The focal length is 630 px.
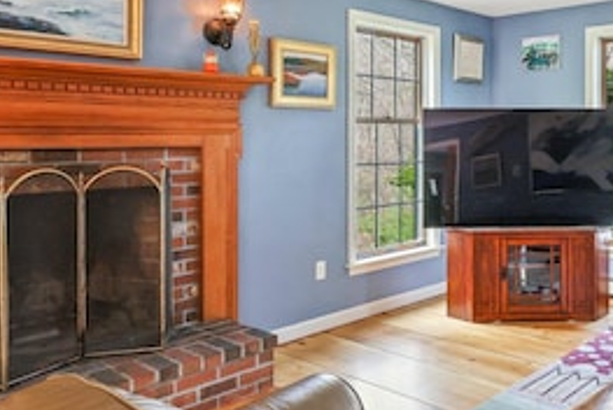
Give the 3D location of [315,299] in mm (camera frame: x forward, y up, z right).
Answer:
(4247, -594, 103)

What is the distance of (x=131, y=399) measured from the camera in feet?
3.78

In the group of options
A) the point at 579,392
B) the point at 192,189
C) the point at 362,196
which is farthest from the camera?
the point at 362,196

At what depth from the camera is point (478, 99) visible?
5.18m

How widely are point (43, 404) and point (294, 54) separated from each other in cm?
307

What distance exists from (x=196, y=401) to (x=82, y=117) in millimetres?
1398

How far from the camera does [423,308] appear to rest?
4.70m

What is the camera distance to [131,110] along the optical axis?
332cm

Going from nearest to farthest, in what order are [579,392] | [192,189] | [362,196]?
[579,392], [192,189], [362,196]

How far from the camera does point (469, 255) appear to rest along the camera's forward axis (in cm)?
429

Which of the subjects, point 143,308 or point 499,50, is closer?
point 143,308

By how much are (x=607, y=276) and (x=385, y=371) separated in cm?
185

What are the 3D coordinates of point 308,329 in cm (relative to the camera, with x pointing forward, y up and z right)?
(421, -78, 6)

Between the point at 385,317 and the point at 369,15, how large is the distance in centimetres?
212

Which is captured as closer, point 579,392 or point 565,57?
point 579,392

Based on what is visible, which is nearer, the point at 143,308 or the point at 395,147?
the point at 143,308

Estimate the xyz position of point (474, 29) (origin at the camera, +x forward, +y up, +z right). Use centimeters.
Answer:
(507, 148, 141)

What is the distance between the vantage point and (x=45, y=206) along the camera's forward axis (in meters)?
3.17

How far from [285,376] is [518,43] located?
3.26 m

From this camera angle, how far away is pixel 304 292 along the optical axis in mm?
4183

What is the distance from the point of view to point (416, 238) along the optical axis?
16.2 ft

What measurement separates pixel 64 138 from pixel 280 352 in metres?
1.69

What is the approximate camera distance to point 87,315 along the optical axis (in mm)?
3277
